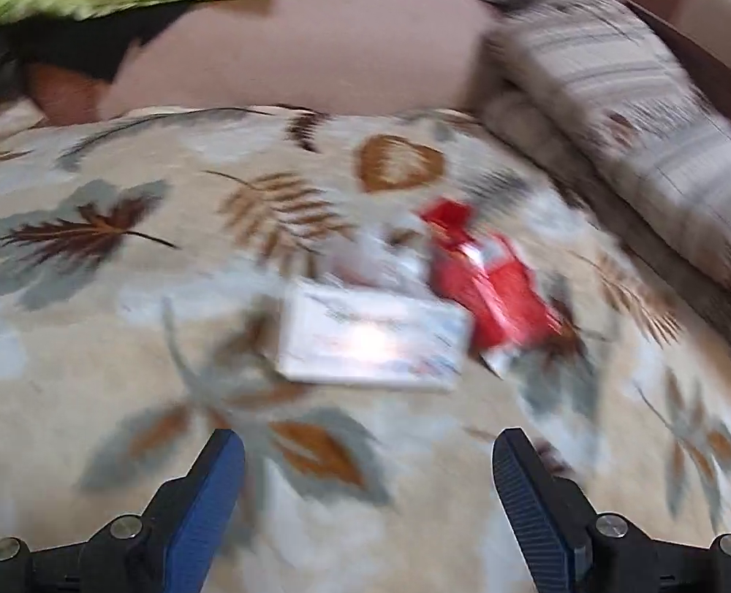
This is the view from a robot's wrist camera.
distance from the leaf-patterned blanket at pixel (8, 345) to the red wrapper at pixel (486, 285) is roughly 315mm
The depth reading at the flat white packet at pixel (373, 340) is 256mm.
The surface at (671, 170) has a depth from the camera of 470mm.
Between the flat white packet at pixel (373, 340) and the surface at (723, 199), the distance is 488mm.
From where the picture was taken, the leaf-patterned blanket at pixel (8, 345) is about 196mm away.
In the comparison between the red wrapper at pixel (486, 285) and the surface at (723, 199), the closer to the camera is the red wrapper at pixel (486, 285).
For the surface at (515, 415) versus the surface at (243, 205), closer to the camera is the surface at (515, 415).
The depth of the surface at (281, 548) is 180mm.
